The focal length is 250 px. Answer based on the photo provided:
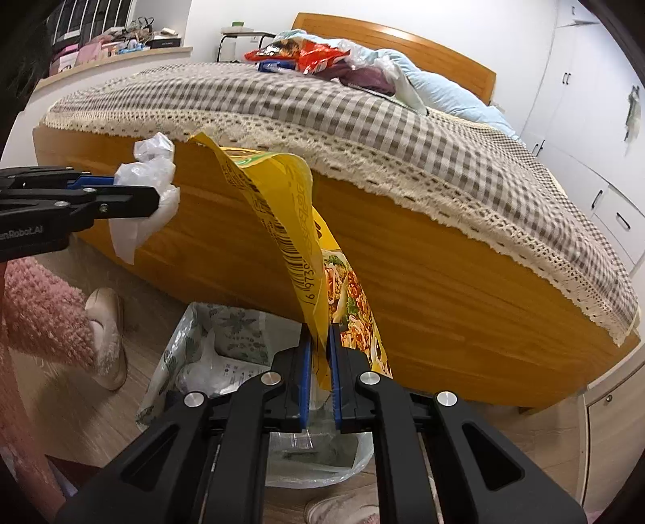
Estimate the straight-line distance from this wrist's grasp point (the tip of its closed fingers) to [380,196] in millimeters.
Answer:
122

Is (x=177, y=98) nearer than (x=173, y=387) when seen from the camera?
Yes

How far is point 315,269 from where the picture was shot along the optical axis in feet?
0.279

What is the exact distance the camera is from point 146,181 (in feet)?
0.393

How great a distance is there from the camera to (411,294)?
0.255 metres

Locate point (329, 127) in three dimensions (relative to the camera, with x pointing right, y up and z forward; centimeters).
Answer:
(0.8, 11.3, 17.8)

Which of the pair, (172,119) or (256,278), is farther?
(256,278)

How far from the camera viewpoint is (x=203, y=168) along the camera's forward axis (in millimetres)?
221

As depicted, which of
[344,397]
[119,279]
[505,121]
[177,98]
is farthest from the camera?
[505,121]

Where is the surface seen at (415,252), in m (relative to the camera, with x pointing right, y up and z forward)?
(0.088, 0.014, 0.218)

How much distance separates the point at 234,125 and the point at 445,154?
0.184m

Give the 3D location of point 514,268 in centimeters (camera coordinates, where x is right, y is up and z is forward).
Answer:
(19.0, -0.2, 18.9)

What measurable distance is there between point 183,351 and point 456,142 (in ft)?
1.298

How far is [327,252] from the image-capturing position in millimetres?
123

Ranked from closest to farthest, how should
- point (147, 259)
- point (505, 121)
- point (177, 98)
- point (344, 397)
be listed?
1. point (344, 397)
2. point (177, 98)
3. point (147, 259)
4. point (505, 121)

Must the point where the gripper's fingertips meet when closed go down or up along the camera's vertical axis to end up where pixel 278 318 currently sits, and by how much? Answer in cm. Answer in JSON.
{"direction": "down", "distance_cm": 3.2}

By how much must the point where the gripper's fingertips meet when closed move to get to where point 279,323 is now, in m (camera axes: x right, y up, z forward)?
(-0.057, -0.039, 0.195)

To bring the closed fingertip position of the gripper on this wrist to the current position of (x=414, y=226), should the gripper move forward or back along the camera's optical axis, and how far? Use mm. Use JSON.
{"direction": "forward", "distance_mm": 72}

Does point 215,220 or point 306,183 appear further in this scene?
point 215,220

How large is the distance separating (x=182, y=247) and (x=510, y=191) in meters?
0.409

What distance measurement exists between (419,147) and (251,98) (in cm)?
15.4

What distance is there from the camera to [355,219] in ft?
0.705

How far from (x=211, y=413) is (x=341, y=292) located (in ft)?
0.256

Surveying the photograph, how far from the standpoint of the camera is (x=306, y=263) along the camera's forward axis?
0.083m

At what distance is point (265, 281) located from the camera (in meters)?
0.316

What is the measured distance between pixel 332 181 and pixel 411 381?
0.382 meters

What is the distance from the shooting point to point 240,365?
0.367 meters
